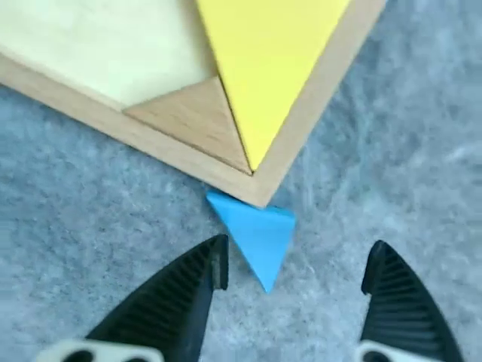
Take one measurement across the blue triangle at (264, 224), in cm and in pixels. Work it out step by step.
Actual span ≈ 2.3 cm
Edge pixels: (236, 243), (287, 211)
Span in pixels = √((287 − 236)² + (243 − 211)²) = 60 px
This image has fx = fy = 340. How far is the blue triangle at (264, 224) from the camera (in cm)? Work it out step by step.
Depth = focal length × actual span ÷ span in pixels = 340 × 2.3 ÷ 60 = 13.0 cm
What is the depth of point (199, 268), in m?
0.104
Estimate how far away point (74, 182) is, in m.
0.127
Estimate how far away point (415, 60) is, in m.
0.111
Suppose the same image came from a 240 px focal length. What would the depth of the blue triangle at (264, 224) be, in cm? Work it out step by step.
Depth = focal length × actual span ÷ span in pixels = 240 × 2.3 ÷ 60 = 9.2 cm
